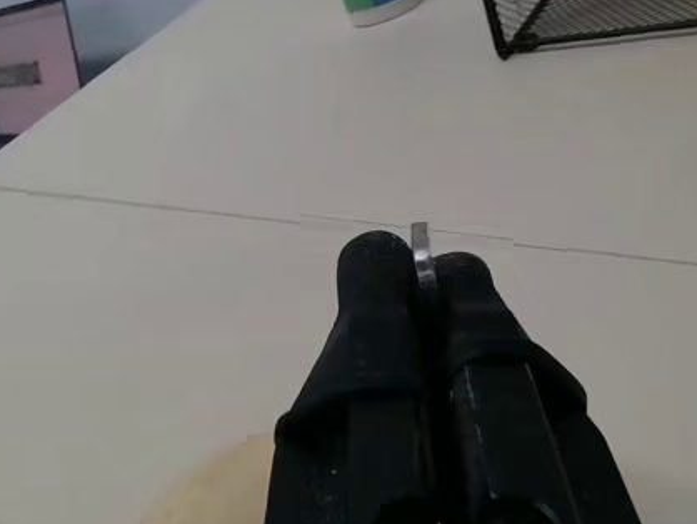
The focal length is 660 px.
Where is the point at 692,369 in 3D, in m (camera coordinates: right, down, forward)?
(0.105, 0.033, 0.201)

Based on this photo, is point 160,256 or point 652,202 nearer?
point 652,202

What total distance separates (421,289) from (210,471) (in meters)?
0.165

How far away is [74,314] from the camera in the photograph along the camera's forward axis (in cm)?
35.9

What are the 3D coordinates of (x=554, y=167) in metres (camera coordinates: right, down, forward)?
(0.093, -0.043, 0.296)

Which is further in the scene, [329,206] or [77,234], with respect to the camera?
[77,234]

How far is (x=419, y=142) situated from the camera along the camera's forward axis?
354mm

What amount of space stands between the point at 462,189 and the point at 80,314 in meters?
0.213

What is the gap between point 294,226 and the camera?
34.0 centimetres

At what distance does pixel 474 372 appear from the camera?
6.8 cm

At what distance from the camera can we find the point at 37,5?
0.919 m

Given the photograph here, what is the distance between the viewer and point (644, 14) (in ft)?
1.175

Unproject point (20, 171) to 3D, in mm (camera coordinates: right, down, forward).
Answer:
(-287, -80, 573)

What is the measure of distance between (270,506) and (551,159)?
0.882 feet

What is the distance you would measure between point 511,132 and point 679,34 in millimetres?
103

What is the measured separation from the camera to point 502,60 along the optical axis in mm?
384

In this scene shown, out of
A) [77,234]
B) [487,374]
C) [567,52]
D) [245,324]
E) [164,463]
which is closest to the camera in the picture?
[487,374]

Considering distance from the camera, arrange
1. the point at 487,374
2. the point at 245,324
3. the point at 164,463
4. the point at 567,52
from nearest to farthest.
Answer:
the point at 487,374
the point at 164,463
the point at 245,324
the point at 567,52

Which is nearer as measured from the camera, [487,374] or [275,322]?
[487,374]

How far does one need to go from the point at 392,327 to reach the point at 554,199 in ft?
0.734

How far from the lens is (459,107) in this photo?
1.196 ft

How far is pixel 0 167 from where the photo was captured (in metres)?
0.604
